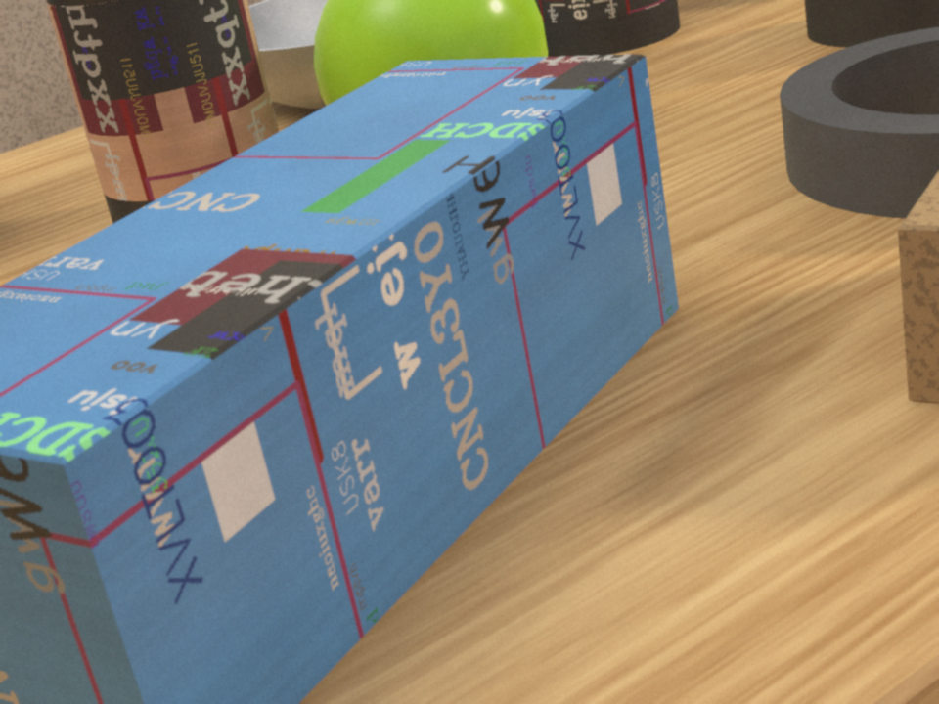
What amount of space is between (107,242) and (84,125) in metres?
0.22

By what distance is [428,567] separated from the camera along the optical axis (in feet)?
0.93

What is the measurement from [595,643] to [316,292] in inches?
3.01

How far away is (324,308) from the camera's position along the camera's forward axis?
25.0cm

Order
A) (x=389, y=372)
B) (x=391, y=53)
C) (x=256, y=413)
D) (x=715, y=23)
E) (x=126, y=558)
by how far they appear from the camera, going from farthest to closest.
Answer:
(x=715, y=23) > (x=391, y=53) > (x=389, y=372) > (x=256, y=413) > (x=126, y=558)

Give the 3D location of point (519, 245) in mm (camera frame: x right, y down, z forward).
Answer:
(10, -22, 303)

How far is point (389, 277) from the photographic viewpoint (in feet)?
0.87

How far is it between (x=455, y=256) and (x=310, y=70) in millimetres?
310

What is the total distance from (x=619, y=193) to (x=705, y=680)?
0.435 ft

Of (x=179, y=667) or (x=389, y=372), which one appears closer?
(x=179, y=667)

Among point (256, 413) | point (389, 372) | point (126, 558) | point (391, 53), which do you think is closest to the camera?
point (126, 558)

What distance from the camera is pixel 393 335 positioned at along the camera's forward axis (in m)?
0.27

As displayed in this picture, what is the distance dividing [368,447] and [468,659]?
0.04 meters

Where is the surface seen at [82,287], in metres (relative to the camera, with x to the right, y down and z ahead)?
(-0.069, -0.011, 0.267)

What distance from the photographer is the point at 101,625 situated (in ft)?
0.71

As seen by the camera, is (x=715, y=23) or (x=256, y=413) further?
(x=715, y=23)

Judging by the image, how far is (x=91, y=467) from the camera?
20.9 centimetres

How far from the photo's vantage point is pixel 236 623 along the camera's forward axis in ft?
0.78

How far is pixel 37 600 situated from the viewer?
224 mm

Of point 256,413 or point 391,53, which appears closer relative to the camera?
point 256,413

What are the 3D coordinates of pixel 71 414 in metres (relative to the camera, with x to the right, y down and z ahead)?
(-0.058, 0.009, 0.217)

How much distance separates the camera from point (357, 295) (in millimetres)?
258

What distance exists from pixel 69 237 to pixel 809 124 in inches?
10.12
